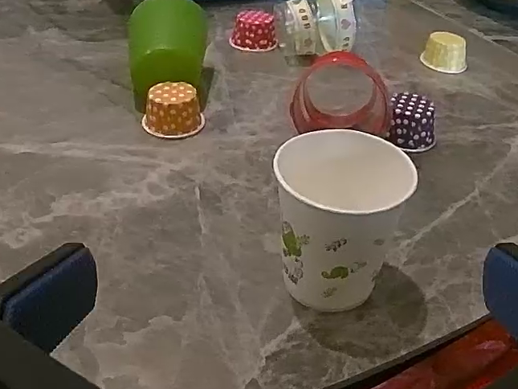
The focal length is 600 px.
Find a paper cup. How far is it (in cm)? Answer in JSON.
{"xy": [343, 219], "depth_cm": 27.0}
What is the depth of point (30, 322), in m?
0.101
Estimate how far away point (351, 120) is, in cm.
46.0
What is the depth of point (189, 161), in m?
0.427
